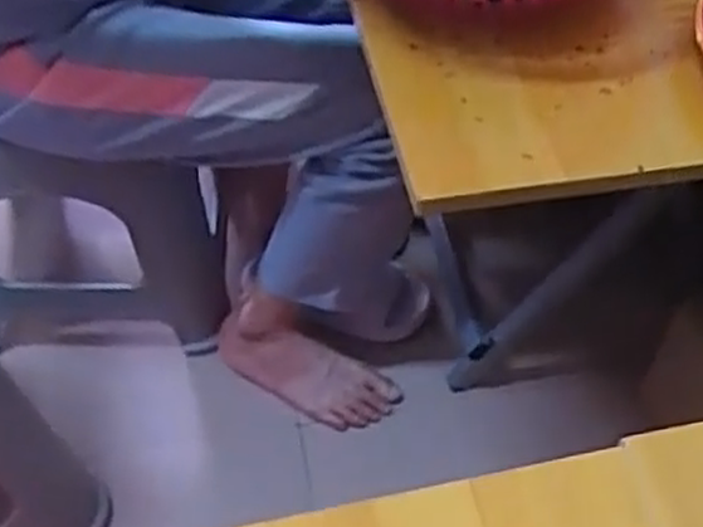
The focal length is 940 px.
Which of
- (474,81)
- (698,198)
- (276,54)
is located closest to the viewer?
(474,81)

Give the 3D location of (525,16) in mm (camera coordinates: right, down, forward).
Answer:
(117, -165, 639)

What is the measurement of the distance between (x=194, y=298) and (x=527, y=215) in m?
0.397

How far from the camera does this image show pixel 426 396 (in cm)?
105.7

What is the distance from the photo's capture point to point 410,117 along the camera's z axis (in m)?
0.705

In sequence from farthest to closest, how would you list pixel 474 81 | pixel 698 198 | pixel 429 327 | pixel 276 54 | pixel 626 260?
pixel 429 327 > pixel 626 260 > pixel 698 198 > pixel 276 54 > pixel 474 81

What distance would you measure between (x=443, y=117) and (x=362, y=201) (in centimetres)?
18.3

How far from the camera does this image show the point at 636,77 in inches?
25.84

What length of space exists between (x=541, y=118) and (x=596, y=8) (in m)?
0.095

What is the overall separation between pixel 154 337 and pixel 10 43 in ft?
1.388

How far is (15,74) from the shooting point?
77.2 centimetres

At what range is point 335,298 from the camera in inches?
37.91

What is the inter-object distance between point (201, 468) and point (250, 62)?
49.2 cm

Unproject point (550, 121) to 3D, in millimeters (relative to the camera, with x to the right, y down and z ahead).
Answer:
(137, -97, 644)

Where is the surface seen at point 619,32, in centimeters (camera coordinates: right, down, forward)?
(19.7, -17.0, 69.2)

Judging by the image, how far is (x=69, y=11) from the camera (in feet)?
2.485

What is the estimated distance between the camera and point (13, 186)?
3.111 feet

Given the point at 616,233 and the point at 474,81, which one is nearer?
the point at 474,81

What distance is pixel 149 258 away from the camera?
1060 mm

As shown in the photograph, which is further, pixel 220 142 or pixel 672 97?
pixel 220 142

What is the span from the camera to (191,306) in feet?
3.637

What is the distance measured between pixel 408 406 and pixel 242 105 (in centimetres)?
41.9

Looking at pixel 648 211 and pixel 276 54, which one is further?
pixel 648 211
